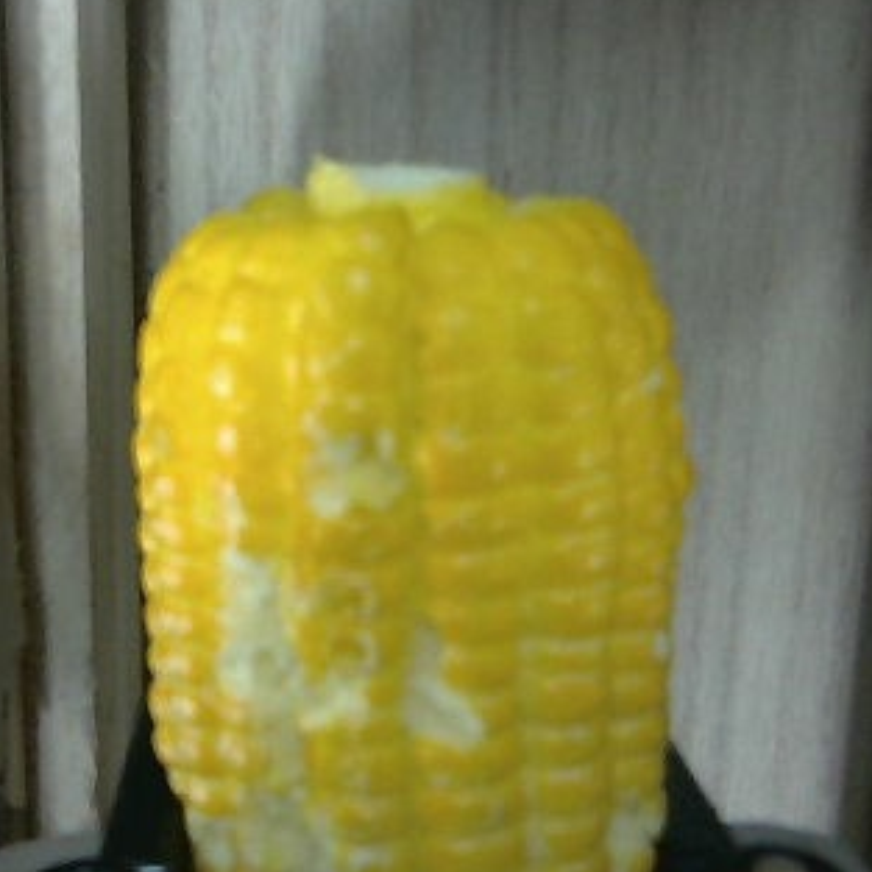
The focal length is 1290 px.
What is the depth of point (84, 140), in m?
0.16
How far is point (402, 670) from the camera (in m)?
0.11
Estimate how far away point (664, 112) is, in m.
0.20
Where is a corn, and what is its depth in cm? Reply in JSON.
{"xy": [413, 475], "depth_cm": 10.8}
